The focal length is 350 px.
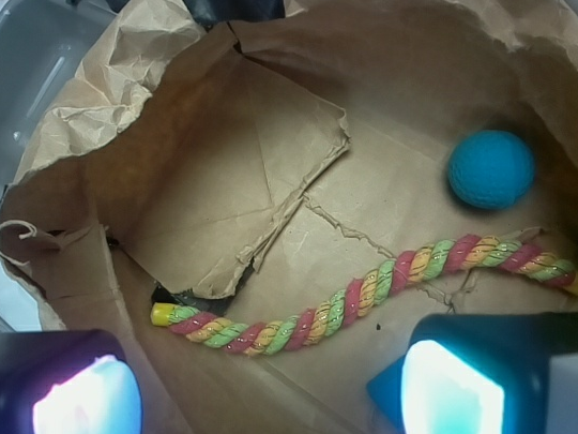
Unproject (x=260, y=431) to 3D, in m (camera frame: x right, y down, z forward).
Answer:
(-0.014, 0.111, 0.176)

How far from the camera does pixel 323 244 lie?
210 mm

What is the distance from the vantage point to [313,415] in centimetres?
19.8

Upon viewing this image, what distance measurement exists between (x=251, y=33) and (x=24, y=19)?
0.277 meters

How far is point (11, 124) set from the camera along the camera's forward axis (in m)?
0.336

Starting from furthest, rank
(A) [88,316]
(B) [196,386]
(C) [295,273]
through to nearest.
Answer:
1. (C) [295,273]
2. (B) [196,386]
3. (A) [88,316]

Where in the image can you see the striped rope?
[355,297]

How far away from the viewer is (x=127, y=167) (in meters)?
0.213

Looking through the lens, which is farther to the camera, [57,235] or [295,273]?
[295,273]

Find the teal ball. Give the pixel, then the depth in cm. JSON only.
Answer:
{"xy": [490, 168], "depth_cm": 17.5}

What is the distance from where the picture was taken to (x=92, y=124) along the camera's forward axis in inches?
4.87

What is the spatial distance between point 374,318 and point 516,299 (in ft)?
0.252

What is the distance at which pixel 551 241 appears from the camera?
18.9 cm

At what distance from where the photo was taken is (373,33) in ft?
0.603

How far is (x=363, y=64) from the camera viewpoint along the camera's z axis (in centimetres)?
20.7

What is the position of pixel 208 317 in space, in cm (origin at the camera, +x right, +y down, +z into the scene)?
(-4.5, 5.6, 19.2)

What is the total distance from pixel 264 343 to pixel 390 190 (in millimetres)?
112

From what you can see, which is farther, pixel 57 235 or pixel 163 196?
pixel 163 196

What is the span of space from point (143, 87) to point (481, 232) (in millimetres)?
186

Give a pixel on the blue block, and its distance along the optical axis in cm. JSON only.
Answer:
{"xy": [383, 390], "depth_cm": 17.9}
